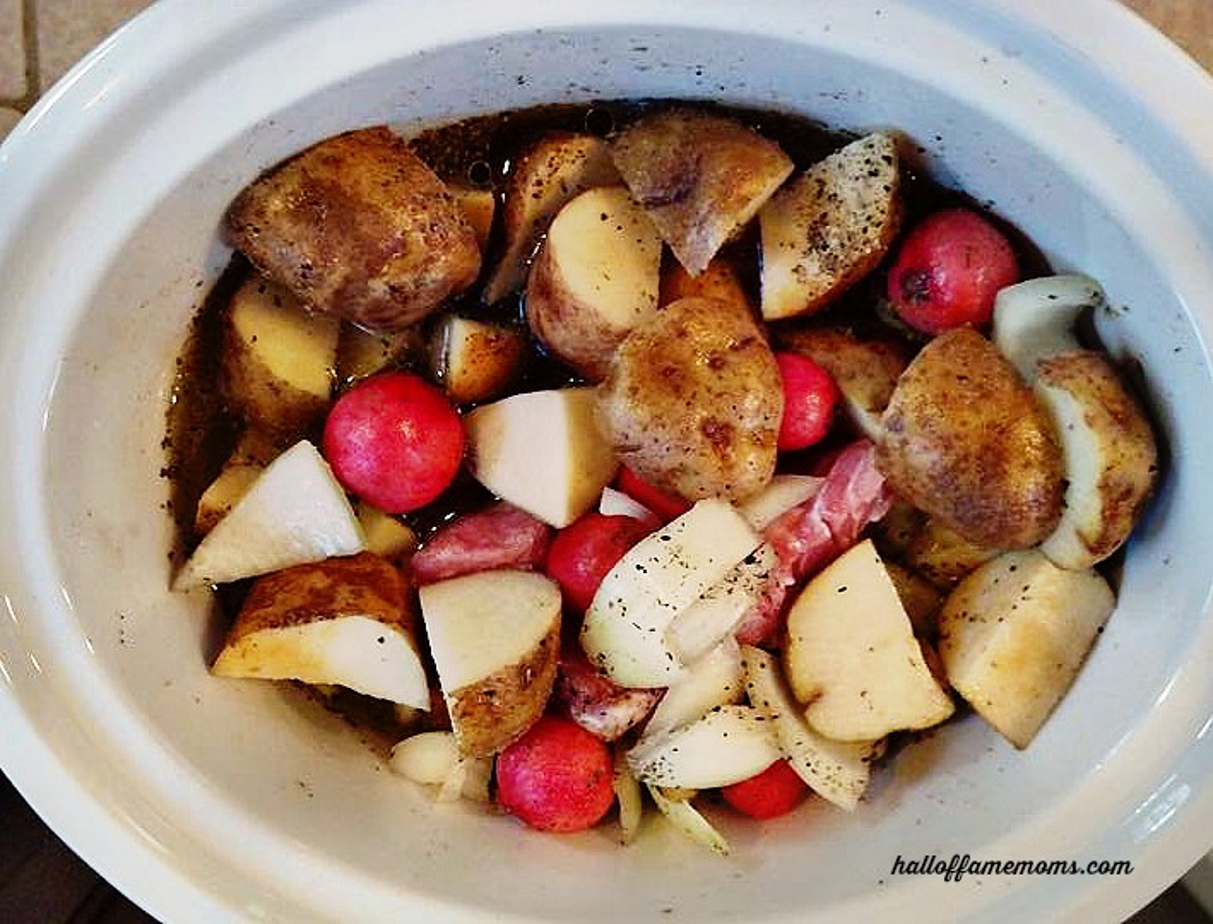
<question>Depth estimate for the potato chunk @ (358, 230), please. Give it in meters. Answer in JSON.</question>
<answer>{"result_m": 0.509}</answer>
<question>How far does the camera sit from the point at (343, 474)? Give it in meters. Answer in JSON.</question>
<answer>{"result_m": 0.542}</answer>
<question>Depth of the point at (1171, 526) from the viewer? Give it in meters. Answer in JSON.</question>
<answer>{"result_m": 0.519}</answer>
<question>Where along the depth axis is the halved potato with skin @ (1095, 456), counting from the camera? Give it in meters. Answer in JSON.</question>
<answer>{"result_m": 0.508}</answer>
